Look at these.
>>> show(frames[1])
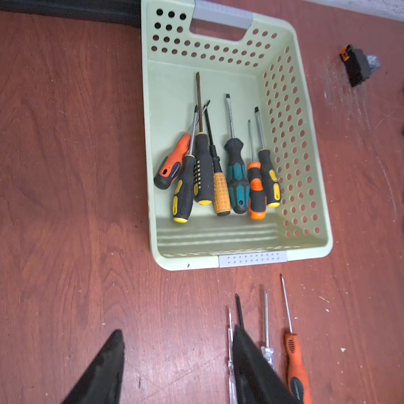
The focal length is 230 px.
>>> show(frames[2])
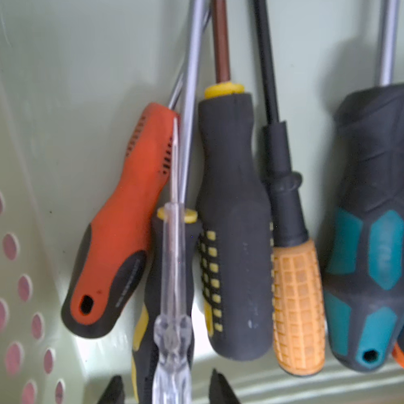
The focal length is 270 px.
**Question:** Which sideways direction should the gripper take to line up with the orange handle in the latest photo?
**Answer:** left

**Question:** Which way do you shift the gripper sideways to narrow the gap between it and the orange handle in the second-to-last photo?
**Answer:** right

